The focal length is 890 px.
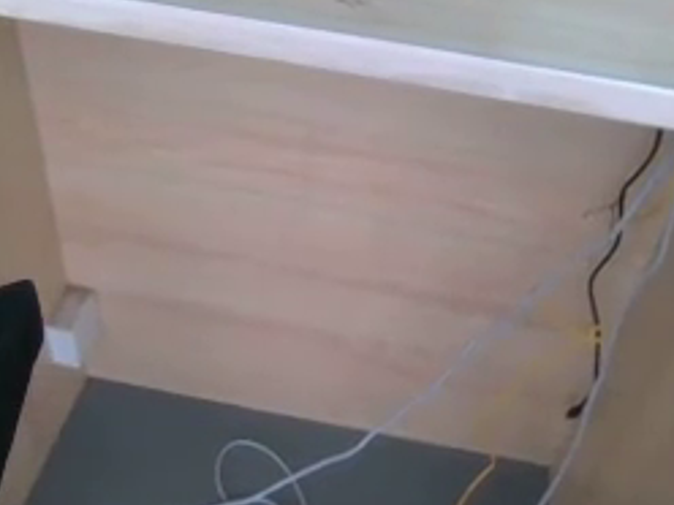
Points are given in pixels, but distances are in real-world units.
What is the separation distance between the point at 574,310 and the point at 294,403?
17.77 inches

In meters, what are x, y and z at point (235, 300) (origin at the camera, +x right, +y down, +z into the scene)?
(-0.137, 0.065, 1.193)

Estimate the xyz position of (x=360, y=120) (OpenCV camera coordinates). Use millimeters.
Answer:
(24, -139, 978)

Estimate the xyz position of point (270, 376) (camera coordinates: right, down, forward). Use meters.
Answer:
(-0.098, 0.182, 1.292)

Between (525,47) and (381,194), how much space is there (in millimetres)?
658

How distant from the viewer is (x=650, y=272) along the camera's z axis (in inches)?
39.53

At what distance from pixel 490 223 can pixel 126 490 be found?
653mm

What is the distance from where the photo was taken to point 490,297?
111.1 cm

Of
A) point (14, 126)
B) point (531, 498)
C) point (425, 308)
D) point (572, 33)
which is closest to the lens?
point (572, 33)

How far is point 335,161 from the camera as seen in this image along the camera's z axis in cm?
101.6

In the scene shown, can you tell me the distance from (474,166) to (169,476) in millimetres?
648

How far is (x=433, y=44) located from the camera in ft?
1.223

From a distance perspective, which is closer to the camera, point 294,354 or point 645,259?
point 645,259

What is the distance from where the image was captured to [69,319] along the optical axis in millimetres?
1191

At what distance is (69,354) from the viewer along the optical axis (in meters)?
1.201

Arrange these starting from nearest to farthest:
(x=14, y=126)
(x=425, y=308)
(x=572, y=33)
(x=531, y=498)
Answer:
(x=572, y=33) < (x=14, y=126) < (x=425, y=308) < (x=531, y=498)

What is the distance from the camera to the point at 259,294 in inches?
46.54

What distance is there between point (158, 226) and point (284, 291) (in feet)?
0.594

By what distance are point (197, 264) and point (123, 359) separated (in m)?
0.255

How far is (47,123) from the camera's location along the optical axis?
1.036 m

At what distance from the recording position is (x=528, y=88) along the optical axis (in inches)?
14.62

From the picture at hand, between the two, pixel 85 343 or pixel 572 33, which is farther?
pixel 85 343

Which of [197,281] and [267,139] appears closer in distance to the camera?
[267,139]
